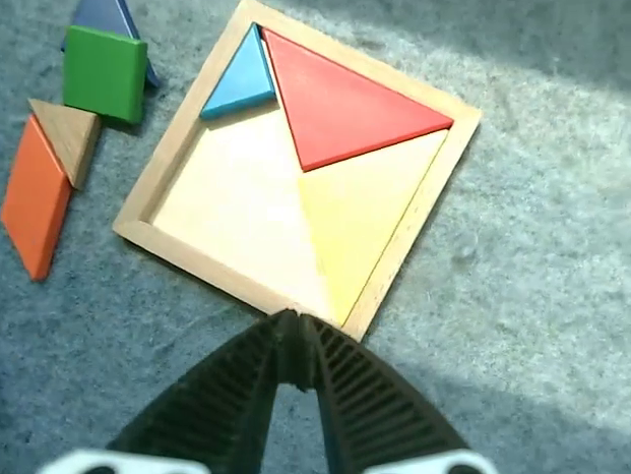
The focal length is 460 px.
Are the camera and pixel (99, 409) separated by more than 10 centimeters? yes
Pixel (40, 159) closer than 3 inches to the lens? no
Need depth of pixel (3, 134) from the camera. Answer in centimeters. roughly 22.0 centimeters
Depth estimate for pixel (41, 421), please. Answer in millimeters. roughly 208 millimeters
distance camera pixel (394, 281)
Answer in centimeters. roughly 20.1 centimeters
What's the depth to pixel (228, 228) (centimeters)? roughly 20.6 centimeters
